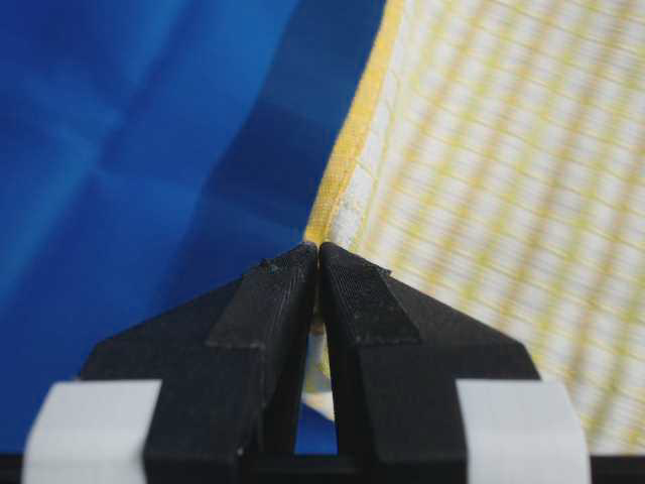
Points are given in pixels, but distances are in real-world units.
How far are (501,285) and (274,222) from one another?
8.0cm

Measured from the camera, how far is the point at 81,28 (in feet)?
0.826

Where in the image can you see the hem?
(348, 162)

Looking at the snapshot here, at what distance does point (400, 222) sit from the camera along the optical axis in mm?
219

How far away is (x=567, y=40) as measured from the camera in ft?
0.803

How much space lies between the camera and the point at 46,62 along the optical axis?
0.247m

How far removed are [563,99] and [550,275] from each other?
70 mm

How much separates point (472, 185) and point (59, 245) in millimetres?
145

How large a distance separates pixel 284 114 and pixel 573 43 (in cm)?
11.4

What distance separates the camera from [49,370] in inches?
8.21

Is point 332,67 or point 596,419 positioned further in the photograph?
point 332,67

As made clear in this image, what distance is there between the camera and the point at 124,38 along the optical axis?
9.87 inches

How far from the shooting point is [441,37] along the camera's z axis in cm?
24.5

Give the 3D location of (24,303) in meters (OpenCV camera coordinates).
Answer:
(-0.097, 0.022, 0.216)

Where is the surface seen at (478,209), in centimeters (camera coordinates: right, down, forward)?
(5.7, -1.0, 22.0)

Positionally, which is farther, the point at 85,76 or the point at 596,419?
the point at 85,76

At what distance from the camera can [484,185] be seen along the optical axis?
0.734ft
